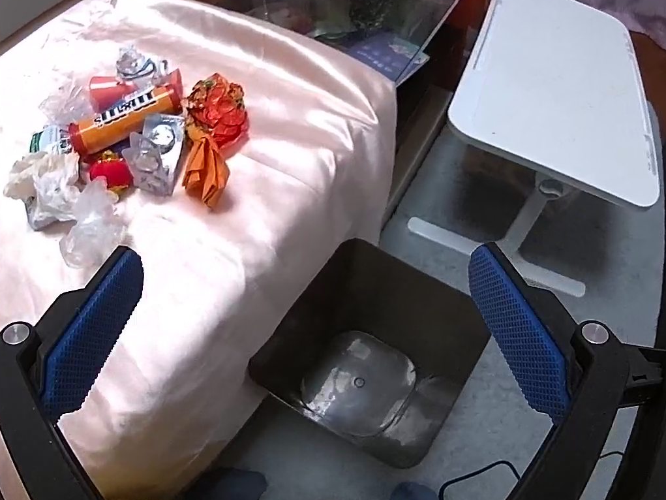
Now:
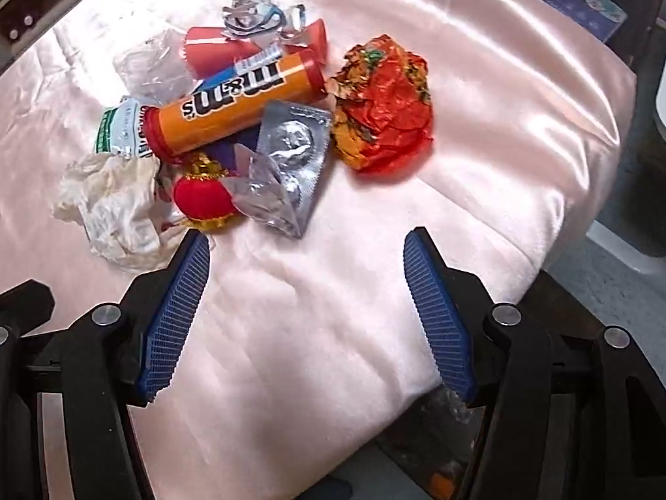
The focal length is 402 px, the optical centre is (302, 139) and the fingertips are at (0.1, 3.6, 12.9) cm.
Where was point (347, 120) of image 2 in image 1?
[194, 121]
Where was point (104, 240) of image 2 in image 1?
[50, 194]
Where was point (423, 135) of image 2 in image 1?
[241, 129]
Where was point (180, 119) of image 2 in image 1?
[93, 128]
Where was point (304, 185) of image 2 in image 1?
[170, 162]
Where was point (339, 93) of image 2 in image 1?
[188, 105]
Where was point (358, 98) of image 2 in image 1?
[199, 107]
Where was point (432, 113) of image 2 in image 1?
[247, 117]
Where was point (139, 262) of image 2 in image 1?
[72, 208]
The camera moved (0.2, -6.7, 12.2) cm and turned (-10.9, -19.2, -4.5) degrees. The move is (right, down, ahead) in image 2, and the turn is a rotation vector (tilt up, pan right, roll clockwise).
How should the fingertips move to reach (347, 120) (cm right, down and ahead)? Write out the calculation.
Match in image 1: (194, 121)
Lens distortion: small
Corrected for the turn = (194, 121) rotated by (10.9, 19.2, 4.5) degrees = (335, 41)
Disparity in y = 41 - 120 = -79 px
Pixels from centre = 41 - 139 = -98 px
Depth = (focal length · move down - pixels from centre · move ahead) / disparity = (402 · (-6.7) - (-98) · 12.2) / (-79) = (-2693.4 - (-1195.6)) / (-79) = -1497.8 / (-79) = 19.0 cm
Right of the camera = (x - centre x) · depth / focal length = (347 - 302) · 19.0 / 402 = 2.1 cm
Down from the camera = (y - centre y) · depth / focal length = (120 - 139) · 19.0 / 402 = -0.9 cm
Offset = (right, down, depth) - fingertips = (2.1, -0.9, 19.0) - (0.1, 3.6, 12.9) = (2.0, -4.5, 6.1) cm
If I closed now, would that point be between the fingertips? no
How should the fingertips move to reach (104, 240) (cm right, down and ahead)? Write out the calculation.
Match in image 1: (50, 194)
Lens distortion: significant, but it mostly cancels in the depth
Corrected for the turn = (50, 194) rotated by (10.9, 19.2, 4.5) degrees = (211, 102)
Disparity in y = 102 - 240 = -138 px
Pixels from centre = 102 - 139 = -37 px
Depth = (focal length · move down - pixels from centre · move ahead) / disparity = (402 · (-6.7) - (-37) · 12.2) / (-138) = (-2693.4 - (-451.4)) / (-138) = -2242 / (-138) = 16.2 cm
Right of the camera ≈ -9.0 cm
Down from the camera ≈ 4.6 cm
Offset = (right, down, depth) - fingertips = (-9.0, 4.6, 16.2) - (0.1, 3.6, 12.9) = (-9.1, 1.0, 3.3) cm
If I closed now, would that point be between the fingertips? no
